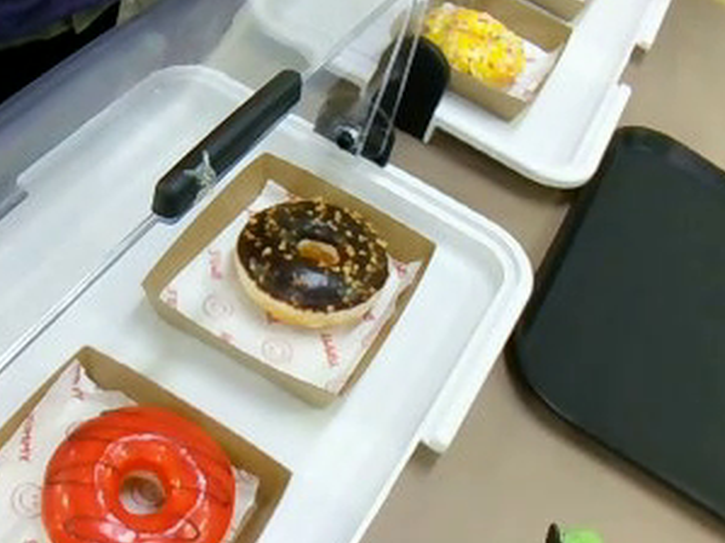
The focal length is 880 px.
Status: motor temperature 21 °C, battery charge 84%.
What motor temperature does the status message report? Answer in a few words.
21 °C

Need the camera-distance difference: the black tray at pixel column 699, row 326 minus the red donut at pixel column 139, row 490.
The camera's distance to the black tray at pixel column 699, row 326 is greater than its distance to the red donut at pixel column 139, row 490 by 21.9 centimeters.

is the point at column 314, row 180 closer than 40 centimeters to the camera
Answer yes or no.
No

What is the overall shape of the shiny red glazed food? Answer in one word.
round

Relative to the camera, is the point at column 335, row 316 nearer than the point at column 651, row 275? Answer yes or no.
Yes

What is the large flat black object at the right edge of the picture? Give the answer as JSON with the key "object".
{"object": "tray"}

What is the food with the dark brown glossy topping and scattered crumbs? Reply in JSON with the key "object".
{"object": "donut"}

